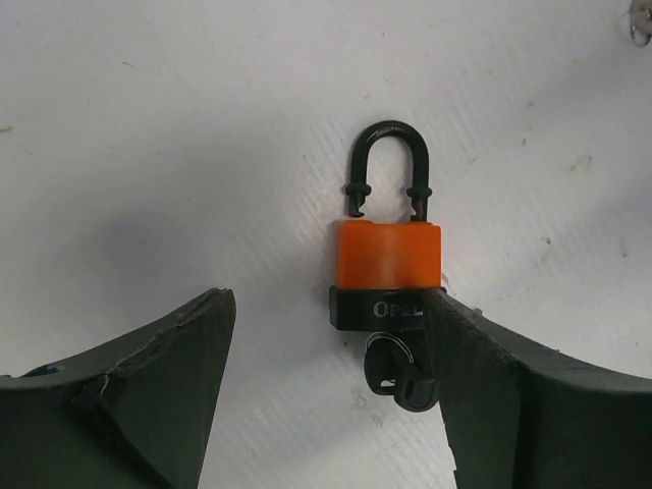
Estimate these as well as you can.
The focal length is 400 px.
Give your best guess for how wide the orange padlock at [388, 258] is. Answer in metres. About 0.040 metres
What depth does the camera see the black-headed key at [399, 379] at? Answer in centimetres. About 15.7 centimetres
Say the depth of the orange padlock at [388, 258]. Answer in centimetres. About 15.3 centimetres
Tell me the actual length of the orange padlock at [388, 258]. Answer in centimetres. About 8.4 centimetres
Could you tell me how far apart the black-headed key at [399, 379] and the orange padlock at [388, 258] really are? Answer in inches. About 1.9 inches
